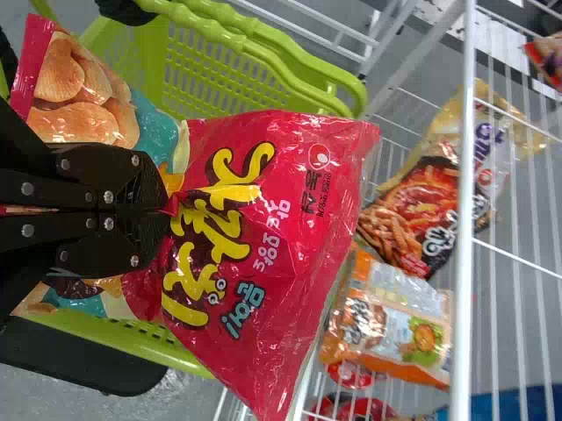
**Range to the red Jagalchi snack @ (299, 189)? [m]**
Around 0.175 m

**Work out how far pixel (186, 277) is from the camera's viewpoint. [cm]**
Around 17.6 cm

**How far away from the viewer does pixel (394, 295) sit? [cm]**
Around 47.7 cm

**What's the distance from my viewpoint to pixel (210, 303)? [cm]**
Around 17.2 cm

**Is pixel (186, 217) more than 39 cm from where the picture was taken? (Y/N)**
N

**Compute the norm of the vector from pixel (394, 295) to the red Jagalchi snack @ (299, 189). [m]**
Around 0.359 m

